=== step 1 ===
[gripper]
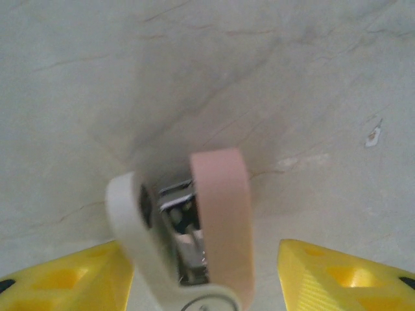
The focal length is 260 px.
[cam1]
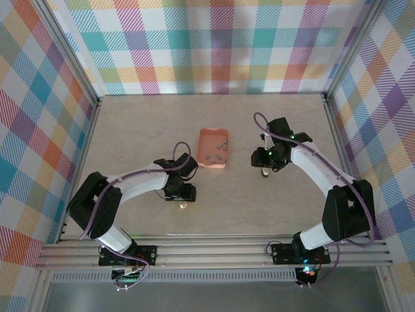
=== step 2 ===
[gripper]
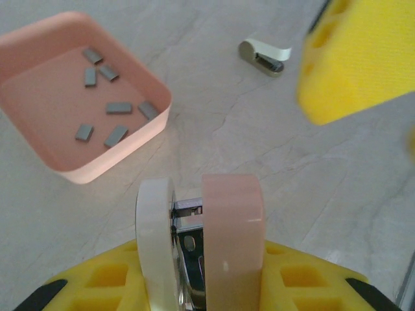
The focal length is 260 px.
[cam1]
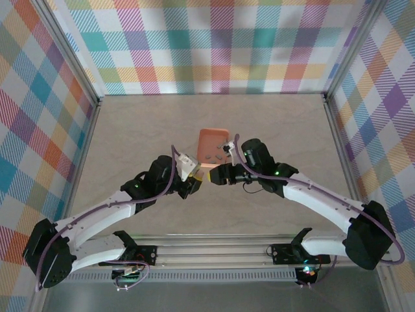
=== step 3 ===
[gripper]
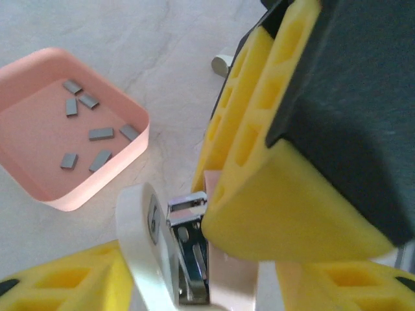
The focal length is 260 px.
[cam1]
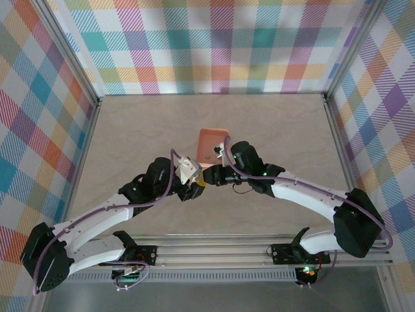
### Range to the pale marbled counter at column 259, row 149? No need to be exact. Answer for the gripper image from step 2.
about 29 cm

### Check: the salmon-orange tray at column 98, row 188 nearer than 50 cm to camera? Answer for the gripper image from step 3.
yes

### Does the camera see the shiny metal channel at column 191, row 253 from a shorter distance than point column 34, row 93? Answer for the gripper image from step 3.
yes

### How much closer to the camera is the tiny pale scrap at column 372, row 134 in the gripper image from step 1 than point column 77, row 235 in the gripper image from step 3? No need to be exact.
14 cm

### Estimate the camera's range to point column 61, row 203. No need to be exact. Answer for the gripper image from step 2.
about 23 cm

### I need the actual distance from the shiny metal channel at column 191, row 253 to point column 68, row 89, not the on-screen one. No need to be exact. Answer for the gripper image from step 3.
about 32 cm

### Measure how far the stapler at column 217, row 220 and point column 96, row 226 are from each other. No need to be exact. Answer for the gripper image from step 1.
about 5 cm

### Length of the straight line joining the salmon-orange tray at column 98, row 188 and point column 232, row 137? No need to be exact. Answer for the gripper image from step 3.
about 21 cm

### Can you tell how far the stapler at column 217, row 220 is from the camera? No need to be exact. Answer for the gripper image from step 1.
about 7 cm

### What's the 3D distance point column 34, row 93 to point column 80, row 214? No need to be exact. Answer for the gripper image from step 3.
about 18 cm

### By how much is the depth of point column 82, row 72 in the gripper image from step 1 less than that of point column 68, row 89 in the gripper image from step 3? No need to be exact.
25 cm

